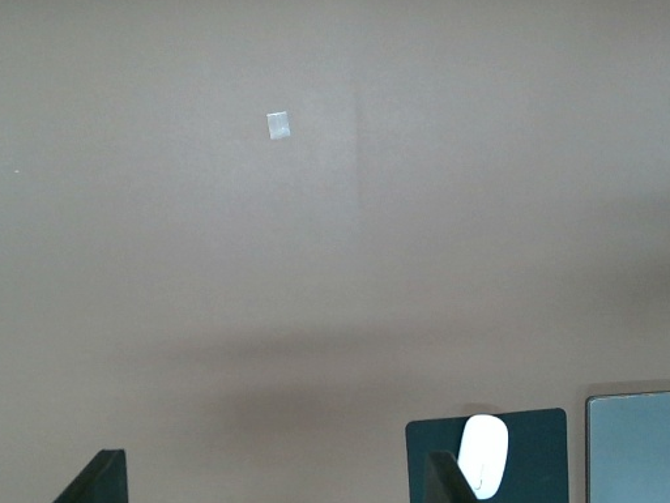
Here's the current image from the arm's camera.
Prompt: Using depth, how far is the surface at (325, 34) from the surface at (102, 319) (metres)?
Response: 0.440 m

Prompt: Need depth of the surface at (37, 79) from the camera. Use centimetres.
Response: About 58.8 cm.

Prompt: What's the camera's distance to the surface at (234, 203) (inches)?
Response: Roughly 24.2 in from the viewpoint.

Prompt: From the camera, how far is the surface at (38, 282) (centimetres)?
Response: Around 60.8 cm.

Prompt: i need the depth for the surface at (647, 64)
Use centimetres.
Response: About 62.5 cm from the camera.

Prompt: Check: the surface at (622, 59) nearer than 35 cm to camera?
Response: no

